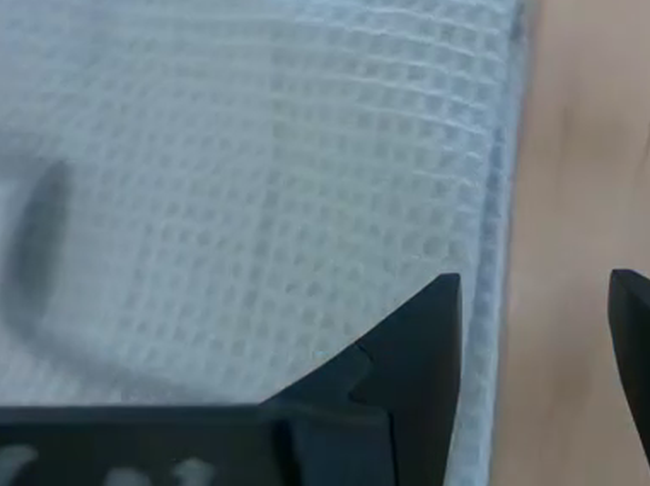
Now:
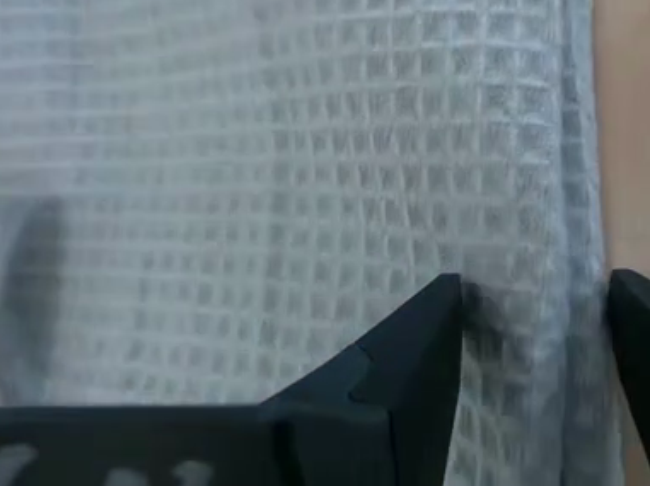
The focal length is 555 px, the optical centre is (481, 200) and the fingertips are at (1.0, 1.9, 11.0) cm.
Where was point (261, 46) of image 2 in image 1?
[273, 81]
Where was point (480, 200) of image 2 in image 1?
[424, 227]
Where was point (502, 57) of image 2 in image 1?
[455, 133]
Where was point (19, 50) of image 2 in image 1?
[44, 30]
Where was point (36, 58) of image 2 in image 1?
[58, 40]
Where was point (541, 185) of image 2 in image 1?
[468, 226]
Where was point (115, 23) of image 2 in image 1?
[137, 26]
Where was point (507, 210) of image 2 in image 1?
[442, 238]
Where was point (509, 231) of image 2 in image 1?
[441, 251]
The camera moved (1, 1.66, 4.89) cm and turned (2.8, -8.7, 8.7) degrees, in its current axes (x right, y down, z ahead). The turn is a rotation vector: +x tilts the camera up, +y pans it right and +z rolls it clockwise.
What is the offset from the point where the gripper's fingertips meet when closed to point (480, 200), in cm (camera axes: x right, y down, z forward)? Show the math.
Same point in image 1: (424, 227)
Lens distortion: small
Without the rotation = (424, 227) rotated by (-2.8, 8.7, -8.7) degrees = (515, 256)
Parallax in y = 256 - 200 = 56 px
Pixels from centre = 256 - 200 = 56 px
Depth = (focal length · move down - pixels from centre · move ahead) / parallax = (555 · 1.66 - 56 · 4.89) / 56 = (921.3 - 273.84) / 56 = 647.46 / 56 = 11.6 cm
Right of the camera = (x - centre x) · depth / focal length = (480 - 481) · 11.6 / 555 = 0.0 cm
Down from the camera = (y - centre y) · depth / focal length = (200 - 200) · 11.6 / 555 = 0.0 cm
Offset = (right, down, depth) - fingertips = (0.0, 0.0, 11.6) - (1.0, 1.9, 11.0) = (-1.0, -1.9, 0.6) cm
Between the fingers? maybe
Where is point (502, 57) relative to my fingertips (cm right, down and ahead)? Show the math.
Same point in image 1: (455, 133)
Lens distortion: small
Without the rotation = (455, 133) rotated by (-2.8, 8.7, -8.7) degrees = (531, 158)
Parallax in y = 158 - 57 = 101 px
Pixels from centre = 158 - 200 = -42 px
Depth = (focal length · move down - pixels from centre · move ahead) / parallax = (555 · 1.66 - (-42) · 4.89) / 101 = (921.3 - (-205.38)) / 101 = 1126.68 / 101 = 11.2 cm
Right of the camera = (x - centre x) · depth / focal length = (502 - 481) · 11.2 / 555 = 0.4 cm
Down from the camera = (y - centre y) · depth / focal length = (57 - 200) · 11.2 / 555 = -2.9 cm
Offset = (right, down, depth) - fingertips = (0.4, -2.9, 11.2) - (1.0, 1.9, 11.0) = (-0.6, -4.8, 0.2) cm
Between the fingers? no
